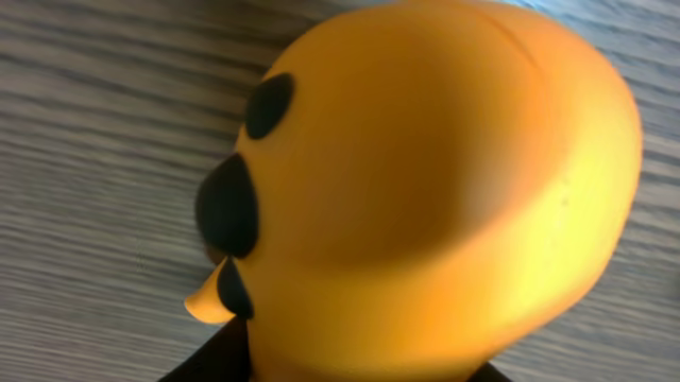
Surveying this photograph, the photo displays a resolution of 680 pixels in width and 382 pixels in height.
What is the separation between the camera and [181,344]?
13.1cm

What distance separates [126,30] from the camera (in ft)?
0.281

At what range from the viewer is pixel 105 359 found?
0.444 ft

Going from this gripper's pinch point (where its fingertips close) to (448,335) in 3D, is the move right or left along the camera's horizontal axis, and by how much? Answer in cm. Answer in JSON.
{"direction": "right", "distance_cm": 1.8}

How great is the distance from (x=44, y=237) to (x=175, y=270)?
4.3 cm

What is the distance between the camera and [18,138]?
98 millimetres

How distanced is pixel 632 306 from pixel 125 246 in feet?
0.576

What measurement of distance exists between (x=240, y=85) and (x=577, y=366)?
15.9 centimetres

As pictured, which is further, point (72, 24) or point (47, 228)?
point (47, 228)

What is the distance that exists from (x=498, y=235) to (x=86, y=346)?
156 millimetres

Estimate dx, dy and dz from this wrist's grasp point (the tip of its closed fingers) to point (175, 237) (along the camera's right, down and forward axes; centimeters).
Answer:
(-5.2, -1.9, 1.6)

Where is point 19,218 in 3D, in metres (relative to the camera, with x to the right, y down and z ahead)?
(-0.102, 0.008, 0.109)

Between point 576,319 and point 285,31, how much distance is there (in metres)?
0.137

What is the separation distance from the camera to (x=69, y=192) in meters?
0.105

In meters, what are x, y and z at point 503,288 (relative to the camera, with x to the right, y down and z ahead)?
(0.025, 0.015, 0.053)

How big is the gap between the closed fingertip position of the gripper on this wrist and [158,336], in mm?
79

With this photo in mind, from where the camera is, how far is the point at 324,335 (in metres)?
0.056

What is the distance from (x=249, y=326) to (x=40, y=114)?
3.35 inches

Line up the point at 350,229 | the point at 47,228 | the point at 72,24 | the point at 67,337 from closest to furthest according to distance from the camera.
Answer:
1. the point at 350,229
2. the point at 72,24
3. the point at 47,228
4. the point at 67,337

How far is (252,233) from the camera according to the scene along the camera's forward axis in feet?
0.197

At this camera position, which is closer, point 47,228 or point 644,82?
point 644,82

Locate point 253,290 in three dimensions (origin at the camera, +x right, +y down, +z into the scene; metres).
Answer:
(-0.016, 0.018, 0.063)

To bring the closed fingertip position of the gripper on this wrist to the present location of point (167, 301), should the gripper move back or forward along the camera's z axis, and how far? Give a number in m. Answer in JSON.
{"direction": "forward", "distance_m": 0.027}

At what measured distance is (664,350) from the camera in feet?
0.425

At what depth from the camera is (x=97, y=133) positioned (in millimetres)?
97

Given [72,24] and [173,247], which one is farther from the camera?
[173,247]

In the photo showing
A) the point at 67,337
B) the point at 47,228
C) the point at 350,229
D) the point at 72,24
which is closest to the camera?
the point at 350,229
